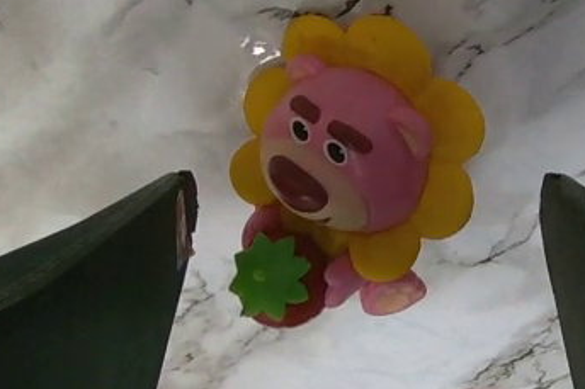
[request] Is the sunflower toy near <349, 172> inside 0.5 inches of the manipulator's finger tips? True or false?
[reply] false
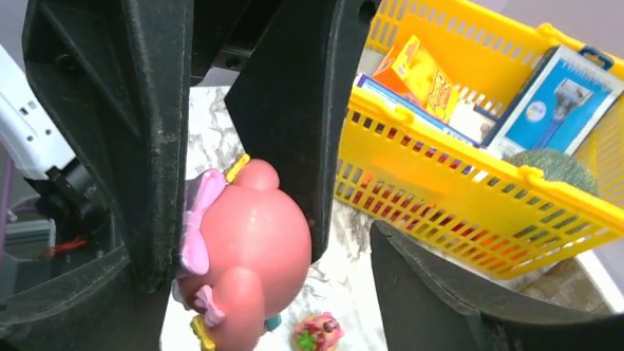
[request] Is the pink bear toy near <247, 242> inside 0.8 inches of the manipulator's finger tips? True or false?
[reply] false
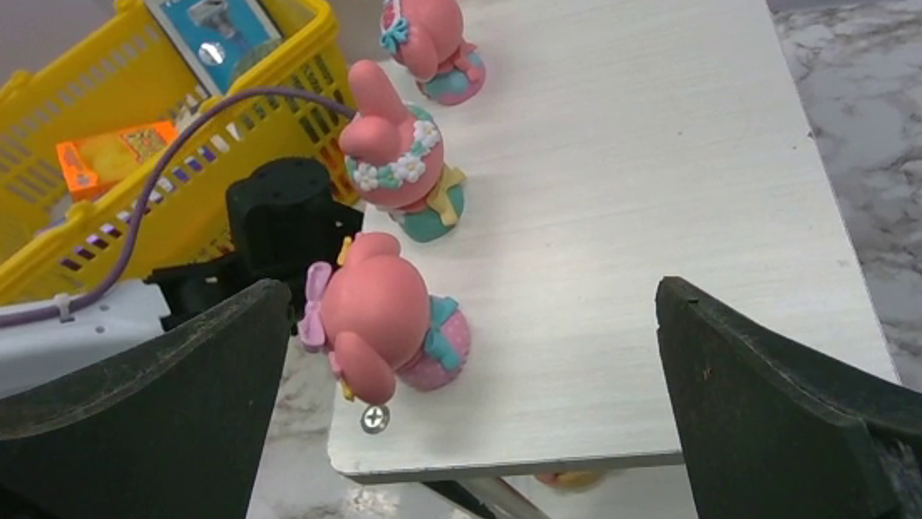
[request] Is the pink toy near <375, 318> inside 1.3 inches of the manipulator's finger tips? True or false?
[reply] false
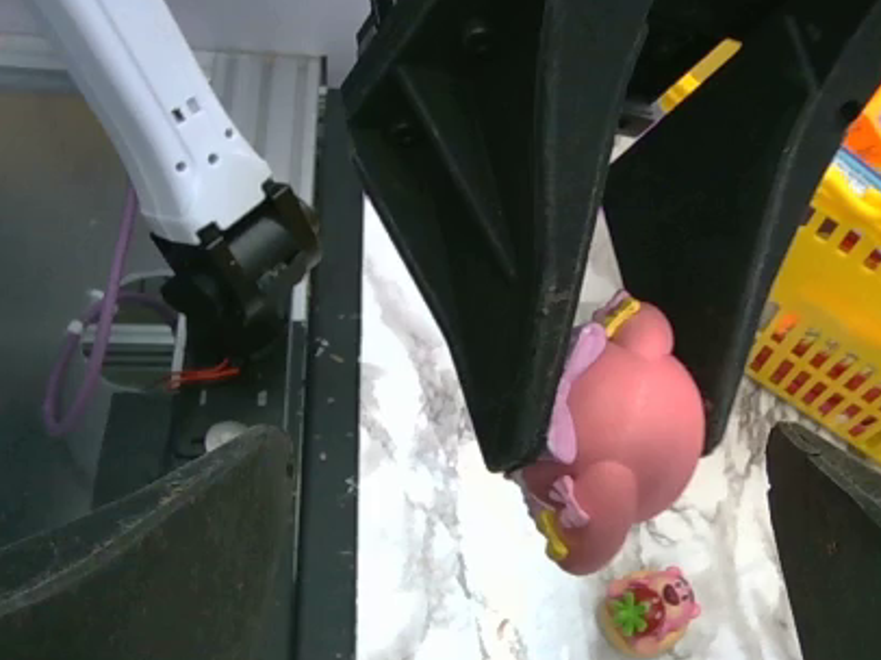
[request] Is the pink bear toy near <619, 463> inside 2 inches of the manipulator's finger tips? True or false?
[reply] true
